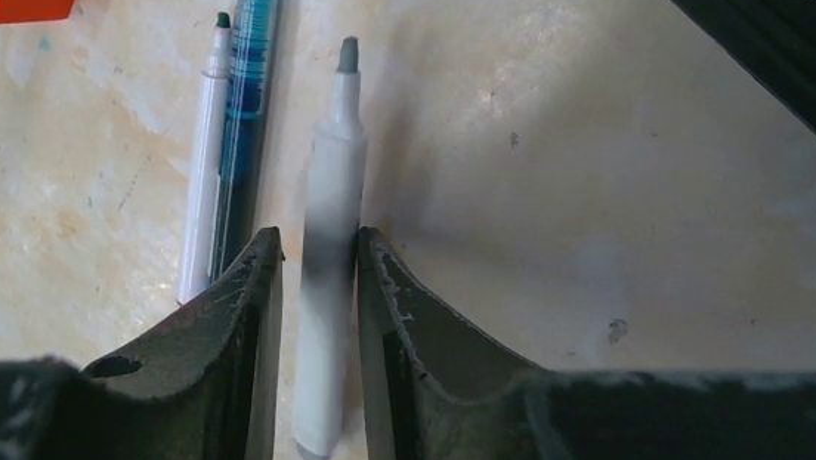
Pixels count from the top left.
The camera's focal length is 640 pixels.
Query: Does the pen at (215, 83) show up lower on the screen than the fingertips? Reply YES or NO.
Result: NO
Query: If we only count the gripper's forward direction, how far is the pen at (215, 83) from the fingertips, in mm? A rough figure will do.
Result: 36
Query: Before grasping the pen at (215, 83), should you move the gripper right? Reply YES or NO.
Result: NO
